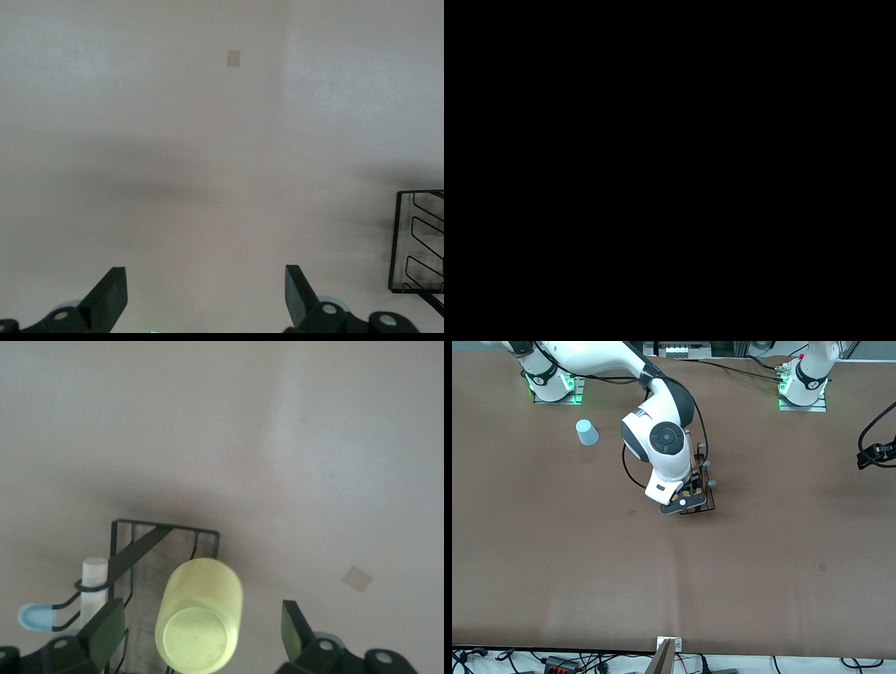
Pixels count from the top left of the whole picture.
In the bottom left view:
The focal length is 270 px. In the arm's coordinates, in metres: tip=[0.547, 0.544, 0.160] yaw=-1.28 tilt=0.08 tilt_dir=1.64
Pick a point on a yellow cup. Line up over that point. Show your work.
Yellow cup: pixel (200, 615)
Where the gripper would land: (217, 566)
Offset right in the picture ≈ -0.007 m
Offset up in the picture ≈ -0.018 m
Picture right, in the arm's axes = (cos(yaw), sin(yaw)) = (cos(-1.28), sin(-1.28)) = (0.287, -0.958)
Picture up, in the arm's axes = (-sin(yaw), cos(yaw)) = (0.958, 0.287)
Move = offset right × picture right + offset up × picture up = -0.007 × (0.287, -0.958) + (-0.018) × (0.958, 0.287) = (-0.019, 0.002) m
New position = tip + move = (0.547, 0.544) + (-0.019, 0.002) = (0.528, 0.546) m
Distance to move = √((-0.019)² + 0.002²) = 0.019 m
Lined up to begin with (within 0.02 m)? 0.019 < 0.02, so yes
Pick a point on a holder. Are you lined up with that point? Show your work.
Holder: pixel (149, 542)
Where the gripper would land: (217, 566)
Offset right in the picture ≈ -0.074 m
Offset up in the picture ≈ 0.014 m
Picture right, in the arm's axes = (cos(yaw), sin(yaw)) = (cos(-1.28), sin(-1.28)) = (0.287, -0.958)
Picture up, in the arm's axes = (-sin(yaw), cos(yaw)) = (0.958, 0.287)
Move = offset right × picture right + offset up × picture up = -0.074 × (0.287, -0.958) + 0.014 × (0.958, 0.287) = (-0.008, 0.075) m
New position = tip + move = (0.547, 0.544) + (-0.008, 0.075) = (0.539, 0.619) m
Distance to move = √((-0.008)² + 0.075²) = 0.075 m
Lined up (within 0.02 m)? 0.075 ≥ 0.02, so no
